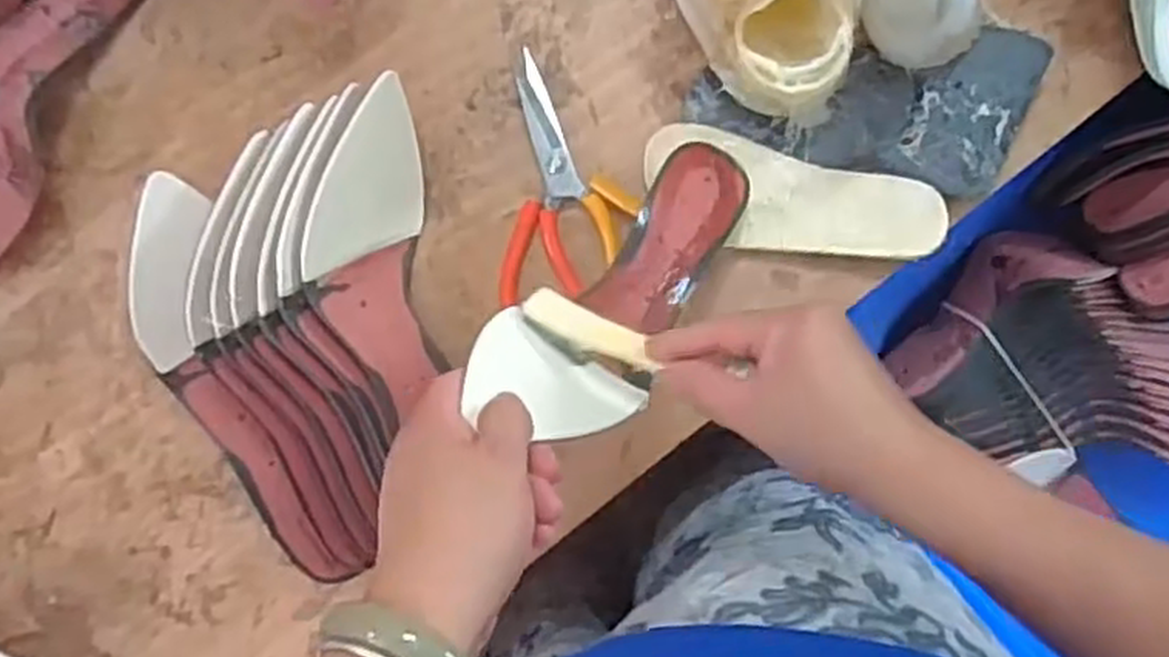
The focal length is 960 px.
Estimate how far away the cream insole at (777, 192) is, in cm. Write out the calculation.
Opposite edges: (643, 165), (942, 243)
True span ≈ 18.9 cm
Span in the image = sqrt((942 - 643)^2 + (243 - 165)^2) = 309 px
Depth = focal length * true span / span in the image = 960 * 18.9 / 309 = 58.7 cm
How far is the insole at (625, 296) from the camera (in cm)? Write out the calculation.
Opposite edges: (467, 422), (743, 171)
True span ≈ 20.2 cm
Span in the image = sqrt((743 - 467)^2 + (422 - 171)^2) = 373 px
Depth = focal length * true span / span in the image = 960 * 20.2 / 373 = 52.0 cm
